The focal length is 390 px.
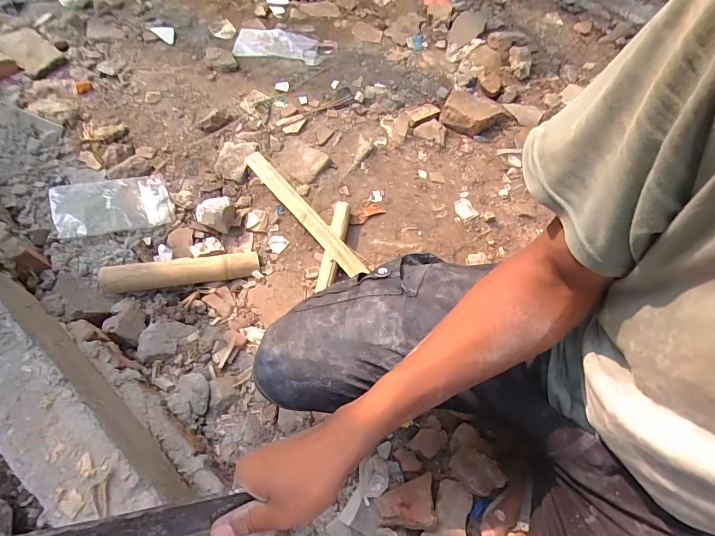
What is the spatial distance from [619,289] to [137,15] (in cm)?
152.2

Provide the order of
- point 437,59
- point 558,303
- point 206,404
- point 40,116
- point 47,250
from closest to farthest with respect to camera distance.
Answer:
1. point 558,303
2. point 206,404
3. point 47,250
4. point 40,116
5. point 437,59

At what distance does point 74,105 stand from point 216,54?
394mm

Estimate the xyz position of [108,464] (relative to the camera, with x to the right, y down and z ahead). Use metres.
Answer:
(-0.236, 0.186, 0.372)

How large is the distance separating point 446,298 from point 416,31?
1.166 m

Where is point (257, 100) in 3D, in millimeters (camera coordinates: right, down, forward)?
(-268, -447, 1052)

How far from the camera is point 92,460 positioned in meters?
0.373

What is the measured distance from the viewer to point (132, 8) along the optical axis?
126.0 centimetres

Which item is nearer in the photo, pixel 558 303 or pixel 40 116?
pixel 558 303

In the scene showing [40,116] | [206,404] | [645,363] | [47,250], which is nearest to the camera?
[645,363]

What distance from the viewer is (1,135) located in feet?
3.123

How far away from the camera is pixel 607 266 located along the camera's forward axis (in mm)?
296

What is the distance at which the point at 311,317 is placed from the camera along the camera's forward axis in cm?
47.9

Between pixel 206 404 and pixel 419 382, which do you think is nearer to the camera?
pixel 419 382

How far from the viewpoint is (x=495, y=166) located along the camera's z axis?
0.981m

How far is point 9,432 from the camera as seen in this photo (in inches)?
15.08

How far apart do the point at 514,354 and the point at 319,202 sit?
635mm

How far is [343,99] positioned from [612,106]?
939mm

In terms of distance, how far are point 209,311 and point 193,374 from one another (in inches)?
5.60

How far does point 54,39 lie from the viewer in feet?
3.645

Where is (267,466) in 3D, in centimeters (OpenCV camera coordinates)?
(-7.3, 16.1, 31.9)

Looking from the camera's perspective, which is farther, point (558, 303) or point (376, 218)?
point (376, 218)

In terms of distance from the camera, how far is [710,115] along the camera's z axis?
191mm
